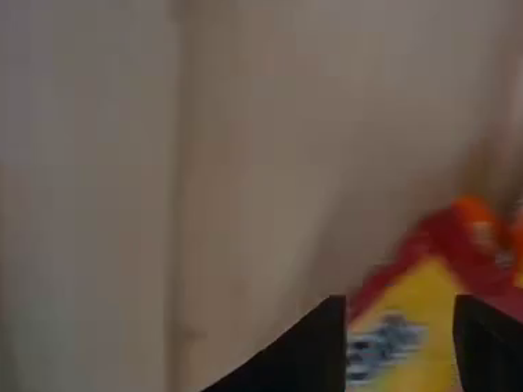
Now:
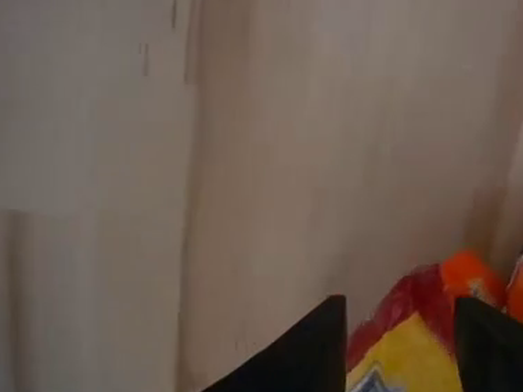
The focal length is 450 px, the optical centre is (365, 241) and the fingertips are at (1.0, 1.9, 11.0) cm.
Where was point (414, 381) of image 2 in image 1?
[433, 320]
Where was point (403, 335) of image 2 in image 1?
[419, 276]
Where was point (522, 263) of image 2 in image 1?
out of view
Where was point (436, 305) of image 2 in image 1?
[455, 246]
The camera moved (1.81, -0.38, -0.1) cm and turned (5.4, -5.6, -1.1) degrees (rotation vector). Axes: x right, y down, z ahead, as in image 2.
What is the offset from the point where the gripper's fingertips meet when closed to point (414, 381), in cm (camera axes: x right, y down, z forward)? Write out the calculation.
In image 1: (433, 320)
Lens distortion: small
With the camera's turn undone = (433, 320) rotated by (-5.4, 5.6, 1.1) degrees = (479, 368)
Parallax in x = 479 - 414 = 65 px
Pixels from centre = 479 - 365 = 114 px
Depth = (focal length · move right - pixels from centre · move ahead) / parallax = (450 · 1.81 - 114 · (-0.1)) / 65 = (814.5 - (-11.4)) / 65 = 825.9 / 65 = 12.7 cm
Right of the camera = (x - centre x) · depth / focal length = (414 - 365) · 12.7 / 450 = 1.4 cm
Down from the camera = (y - centre y) · depth / focal length = (381 - 241) · 12.7 / 450 = 4.0 cm
From the fingertips = (right, down, depth) - fingertips = (1.4, 4.0, 12.7) - (1.0, 1.9, 11.0) = (0.4, 2.1, 1.7) cm
Would the fingertips close on that exact spot? no
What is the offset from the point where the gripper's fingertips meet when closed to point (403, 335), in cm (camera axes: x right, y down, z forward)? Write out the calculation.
In image 1: (419, 276)
Lens distortion: small
With the camera's turn undone = (419, 276) rotated by (-5.4, 5.6, 1.1) degrees = (464, 322)
Parallax in x = 464 - 403 = 61 px
Pixels from centre = 464 - 365 = 99 px
Depth = (focal length · move right - pixels from centre · move ahead) / parallax = (450 · 1.81 - 99 · (-0.1)) / 61 = (814.5 - (-9.9)) / 61 = 824.4 / 61 = 13.5 cm
Right of the camera = (x - centre x) · depth / focal length = (403 - 365) · 13.5 / 450 = 1.1 cm
Down from the camera = (y - centre y) · depth / focal length = (335 - 241) · 13.5 / 450 = 2.8 cm
From the fingertips = (right, down, depth) - fingertips = (1.1, 2.8, 13.5) - (1.0, 1.9, 11.0) = (0.1, 0.9, 2.5) cm
Would the fingertips close on that exact spot? no
